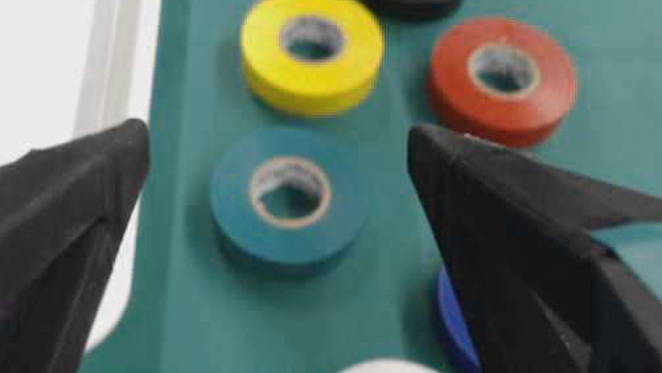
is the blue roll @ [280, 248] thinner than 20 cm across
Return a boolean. True
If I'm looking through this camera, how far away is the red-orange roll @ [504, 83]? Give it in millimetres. The depth is 451 mm.
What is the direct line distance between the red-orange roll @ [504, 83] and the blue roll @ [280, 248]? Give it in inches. Just about 6.5 in.
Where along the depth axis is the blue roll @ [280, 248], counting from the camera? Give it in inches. About 14.4 in.
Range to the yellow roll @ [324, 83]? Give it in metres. 0.421 m or so.
